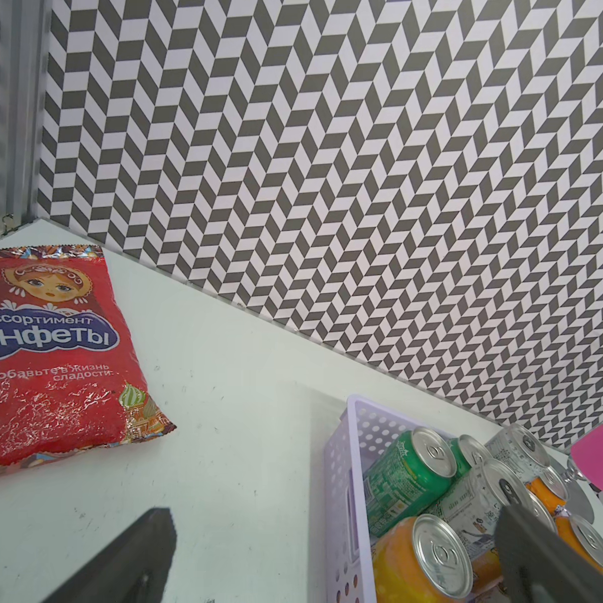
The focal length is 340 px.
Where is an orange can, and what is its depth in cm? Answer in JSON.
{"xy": [422, 566], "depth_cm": 24.1}
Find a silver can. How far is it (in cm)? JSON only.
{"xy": [516, 446], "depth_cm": 37.8}
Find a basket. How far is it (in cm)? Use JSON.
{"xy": [372, 425], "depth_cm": 41.6}
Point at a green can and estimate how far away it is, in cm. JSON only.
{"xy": [408, 476], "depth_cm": 32.3}
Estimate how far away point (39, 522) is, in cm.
24.3
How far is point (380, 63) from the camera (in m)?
0.41
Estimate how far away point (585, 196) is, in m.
0.52
